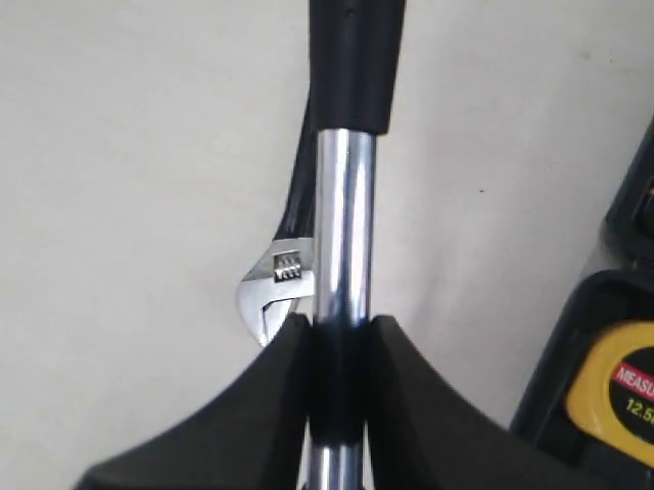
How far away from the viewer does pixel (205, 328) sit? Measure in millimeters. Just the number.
292
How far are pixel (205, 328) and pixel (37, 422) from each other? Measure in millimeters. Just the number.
124
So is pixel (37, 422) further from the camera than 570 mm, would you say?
no
